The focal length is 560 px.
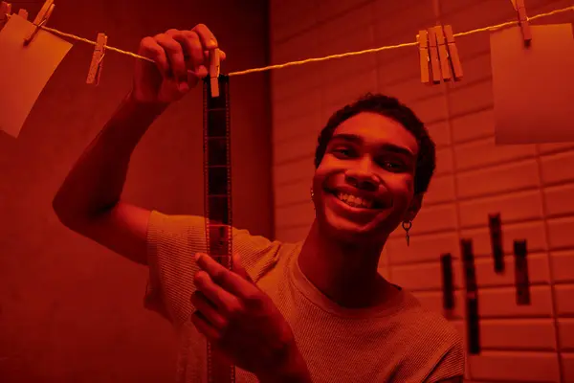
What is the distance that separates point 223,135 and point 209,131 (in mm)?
20

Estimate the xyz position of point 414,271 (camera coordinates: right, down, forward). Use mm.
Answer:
(314, 197, 1389)

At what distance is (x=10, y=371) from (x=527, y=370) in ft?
3.56

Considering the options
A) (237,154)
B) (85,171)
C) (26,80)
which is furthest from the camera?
(237,154)

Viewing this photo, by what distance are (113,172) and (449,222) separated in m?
0.80

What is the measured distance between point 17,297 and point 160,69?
2.27 ft

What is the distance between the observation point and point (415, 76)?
1438 mm

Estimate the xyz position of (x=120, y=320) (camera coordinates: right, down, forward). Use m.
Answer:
(-0.39, 0.30, 1.30)

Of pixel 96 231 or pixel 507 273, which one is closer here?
pixel 96 231

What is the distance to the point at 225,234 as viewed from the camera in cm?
75

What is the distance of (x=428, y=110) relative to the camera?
1.41m

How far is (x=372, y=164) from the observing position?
0.94 m

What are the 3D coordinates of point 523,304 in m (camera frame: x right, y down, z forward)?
(0.51, 0.24, 1.22)

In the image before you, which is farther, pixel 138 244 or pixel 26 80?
pixel 138 244

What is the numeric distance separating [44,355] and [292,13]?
1170 millimetres

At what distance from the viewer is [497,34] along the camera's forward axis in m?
0.79

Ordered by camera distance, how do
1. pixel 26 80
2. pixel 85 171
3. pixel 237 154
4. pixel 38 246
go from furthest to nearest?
pixel 237 154 > pixel 38 246 > pixel 85 171 > pixel 26 80

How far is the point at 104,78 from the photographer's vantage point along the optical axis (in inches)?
54.0

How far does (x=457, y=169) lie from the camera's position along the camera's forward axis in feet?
4.41

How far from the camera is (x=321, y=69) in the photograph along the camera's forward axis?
64.6 inches

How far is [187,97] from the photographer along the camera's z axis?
1.51 meters

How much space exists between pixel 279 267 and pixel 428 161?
0.35m

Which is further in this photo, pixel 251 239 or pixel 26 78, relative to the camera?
pixel 251 239
